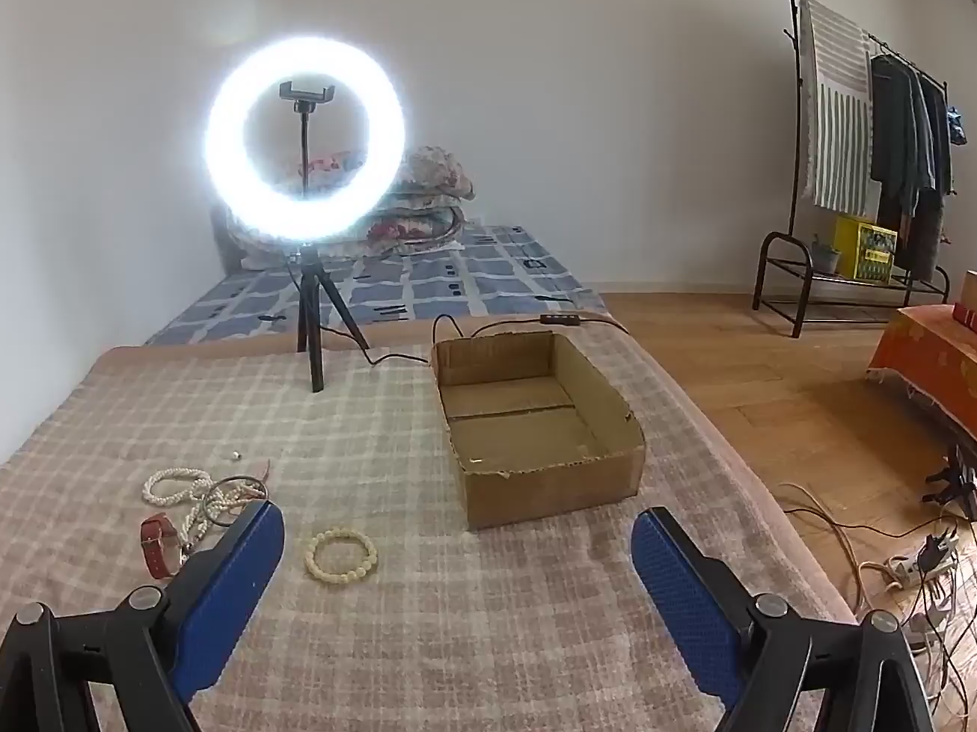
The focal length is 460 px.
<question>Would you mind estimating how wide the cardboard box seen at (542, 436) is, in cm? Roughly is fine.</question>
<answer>I'd estimate 19 cm.</answer>
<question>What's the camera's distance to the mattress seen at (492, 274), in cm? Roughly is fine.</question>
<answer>The depth is 114 cm.</answer>
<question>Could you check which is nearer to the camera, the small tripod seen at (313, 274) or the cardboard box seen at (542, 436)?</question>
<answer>The cardboard box, it seems.</answer>
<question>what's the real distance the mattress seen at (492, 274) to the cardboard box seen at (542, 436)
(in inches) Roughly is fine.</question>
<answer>Straight line: 29 in.</answer>
